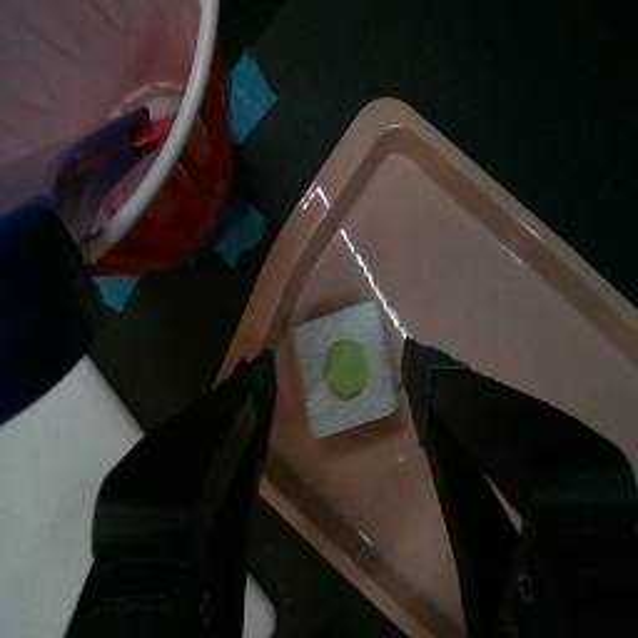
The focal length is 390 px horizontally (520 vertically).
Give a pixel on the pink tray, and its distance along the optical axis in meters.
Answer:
(499, 275), 0.186 meters

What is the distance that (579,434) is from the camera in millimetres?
79

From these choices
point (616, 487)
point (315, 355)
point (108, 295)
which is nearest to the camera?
point (616, 487)

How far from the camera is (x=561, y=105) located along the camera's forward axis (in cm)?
19.1

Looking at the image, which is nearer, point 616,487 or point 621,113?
point 616,487

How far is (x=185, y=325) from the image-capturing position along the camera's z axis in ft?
0.600

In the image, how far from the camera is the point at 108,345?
182 mm

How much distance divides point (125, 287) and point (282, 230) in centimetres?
7.7

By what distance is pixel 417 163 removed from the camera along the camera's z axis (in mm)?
185

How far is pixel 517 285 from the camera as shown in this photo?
0.186 metres

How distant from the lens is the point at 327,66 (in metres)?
0.189

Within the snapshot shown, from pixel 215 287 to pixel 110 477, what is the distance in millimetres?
115

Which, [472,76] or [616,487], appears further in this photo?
[472,76]

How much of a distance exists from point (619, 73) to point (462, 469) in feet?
0.595

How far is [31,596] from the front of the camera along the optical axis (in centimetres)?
17.7

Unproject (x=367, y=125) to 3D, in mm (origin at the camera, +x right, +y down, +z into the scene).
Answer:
(22, -68, 181)

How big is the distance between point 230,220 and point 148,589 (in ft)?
0.453

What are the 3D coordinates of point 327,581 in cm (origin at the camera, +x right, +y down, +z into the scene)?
(0.3, 9.1, 17.9)
